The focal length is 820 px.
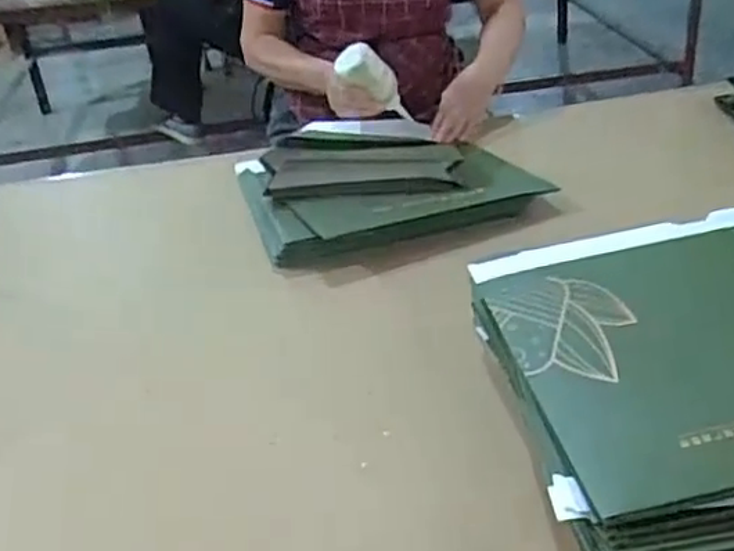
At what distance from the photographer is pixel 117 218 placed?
120.1 cm

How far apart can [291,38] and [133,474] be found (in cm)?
104.0

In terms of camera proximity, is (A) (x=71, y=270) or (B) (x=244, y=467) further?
(A) (x=71, y=270)

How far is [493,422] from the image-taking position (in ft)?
2.439

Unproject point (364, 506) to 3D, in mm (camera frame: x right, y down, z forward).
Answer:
(-2, 194, 692)

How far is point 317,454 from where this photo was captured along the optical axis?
0.729m

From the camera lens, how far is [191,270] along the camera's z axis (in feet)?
3.468

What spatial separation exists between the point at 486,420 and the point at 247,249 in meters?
0.461

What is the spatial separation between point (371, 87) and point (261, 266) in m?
0.359

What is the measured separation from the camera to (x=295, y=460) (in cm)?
72.1

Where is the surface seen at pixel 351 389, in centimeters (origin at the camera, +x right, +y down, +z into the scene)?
(-1.5, 11.1, 79.4)

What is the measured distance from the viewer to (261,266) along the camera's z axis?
1.044 meters

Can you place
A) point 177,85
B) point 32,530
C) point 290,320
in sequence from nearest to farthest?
point 32,530 → point 290,320 → point 177,85

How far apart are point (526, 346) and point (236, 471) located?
275 millimetres

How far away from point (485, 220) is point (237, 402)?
1.572 ft

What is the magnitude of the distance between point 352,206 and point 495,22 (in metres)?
0.614

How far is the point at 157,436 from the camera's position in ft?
2.318

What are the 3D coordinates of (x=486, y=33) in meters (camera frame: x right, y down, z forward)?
(0.215, -0.434, 1.469)

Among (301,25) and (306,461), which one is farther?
(301,25)

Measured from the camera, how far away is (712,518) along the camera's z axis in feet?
2.280

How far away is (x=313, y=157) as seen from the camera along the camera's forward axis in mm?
1165

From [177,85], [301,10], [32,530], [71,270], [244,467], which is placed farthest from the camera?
[177,85]

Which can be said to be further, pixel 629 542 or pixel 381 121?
pixel 381 121
